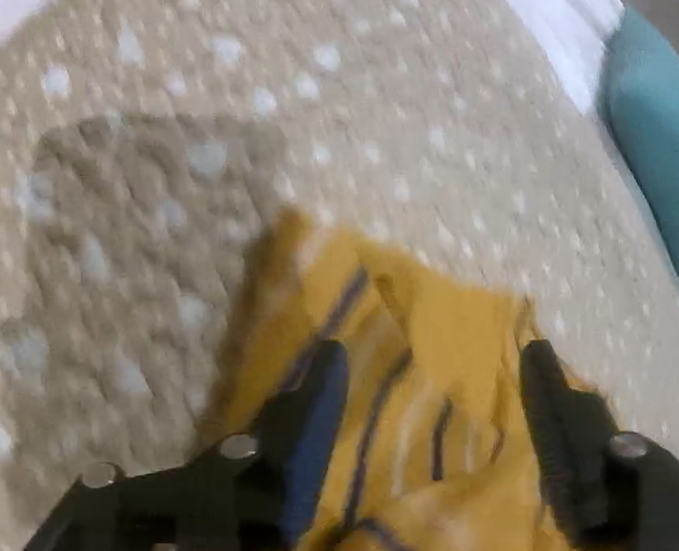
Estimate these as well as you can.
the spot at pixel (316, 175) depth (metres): 0.21
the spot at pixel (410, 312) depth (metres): 0.20
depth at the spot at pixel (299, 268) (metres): 0.17
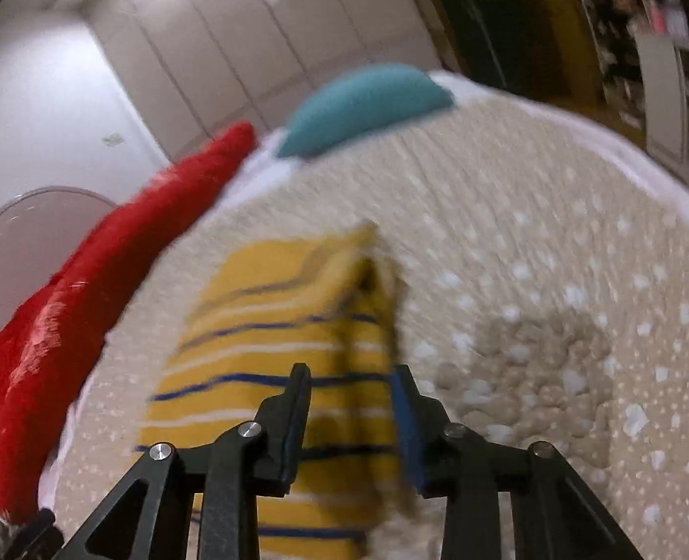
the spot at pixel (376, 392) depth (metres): 0.14
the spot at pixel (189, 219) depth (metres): 0.72
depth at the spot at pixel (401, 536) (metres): 0.11
